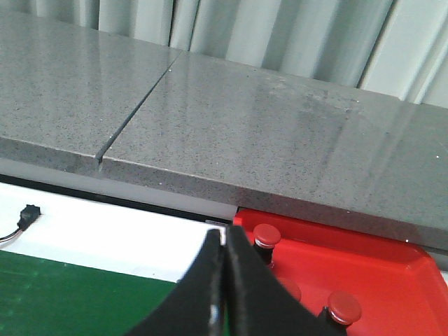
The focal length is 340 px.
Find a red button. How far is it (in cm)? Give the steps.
Location: (344, 308)
Edges: (328, 308), (360, 308)
Span in pixels = 360 - 328 = 32 px
Real span ≈ 3.7 cm
Depth = focal length * real span / span in pixels = 340 * 3.7 / 32 = 39.3 cm
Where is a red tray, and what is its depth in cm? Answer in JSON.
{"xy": [397, 283], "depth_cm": 54.4}
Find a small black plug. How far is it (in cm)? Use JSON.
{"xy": [30, 213], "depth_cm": 50.8}
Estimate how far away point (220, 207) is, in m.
0.563
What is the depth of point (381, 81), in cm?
106.4
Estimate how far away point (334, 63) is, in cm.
108.0
